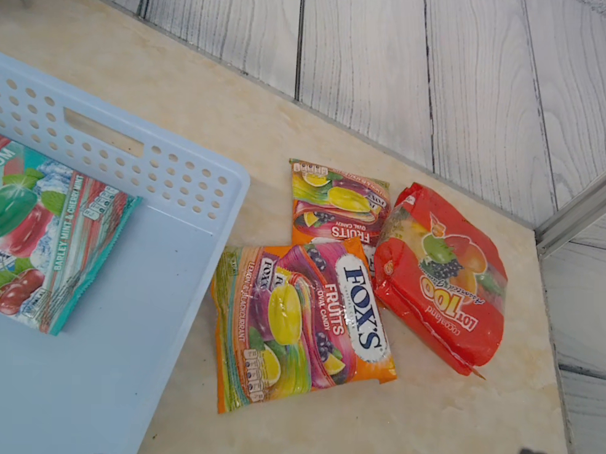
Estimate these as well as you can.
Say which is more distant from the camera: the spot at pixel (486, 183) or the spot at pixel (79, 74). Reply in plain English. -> The more distant is the spot at pixel (486, 183).
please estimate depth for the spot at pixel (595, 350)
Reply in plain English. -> 48.6 centimeters or so.
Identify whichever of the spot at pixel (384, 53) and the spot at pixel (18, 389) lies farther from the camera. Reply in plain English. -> The farther one is the spot at pixel (384, 53).
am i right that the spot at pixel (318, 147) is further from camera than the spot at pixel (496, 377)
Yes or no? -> yes
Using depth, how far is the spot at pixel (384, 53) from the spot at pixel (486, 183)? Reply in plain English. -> Roughly 23.7 centimeters in a straight line.
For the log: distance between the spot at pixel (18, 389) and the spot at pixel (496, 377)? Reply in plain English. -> About 42.3 centimeters.
